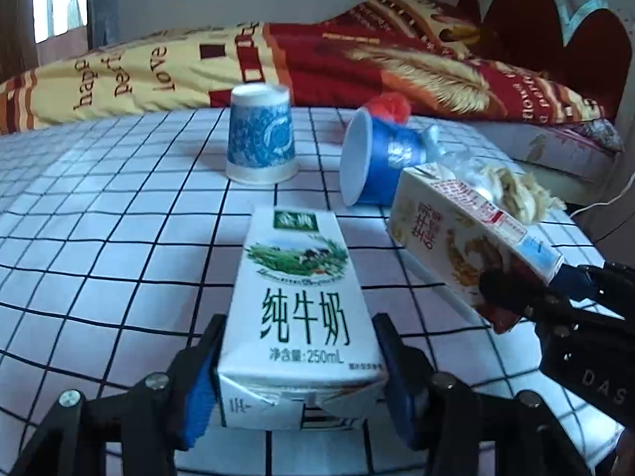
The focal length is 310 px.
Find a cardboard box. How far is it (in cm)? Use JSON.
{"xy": [300, 357], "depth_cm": 9.2}
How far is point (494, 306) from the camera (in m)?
0.142
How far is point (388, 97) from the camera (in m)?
0.345
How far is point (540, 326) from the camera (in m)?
0.100
